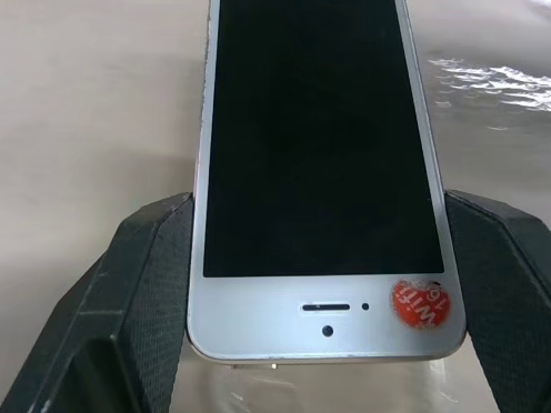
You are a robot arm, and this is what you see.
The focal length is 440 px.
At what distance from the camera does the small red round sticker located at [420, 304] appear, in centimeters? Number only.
9.3
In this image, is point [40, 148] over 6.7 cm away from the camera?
Yes
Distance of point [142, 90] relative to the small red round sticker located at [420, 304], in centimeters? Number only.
13.8
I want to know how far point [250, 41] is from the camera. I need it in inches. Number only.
4.9
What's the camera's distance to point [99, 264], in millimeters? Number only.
74
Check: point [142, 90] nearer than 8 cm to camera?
No
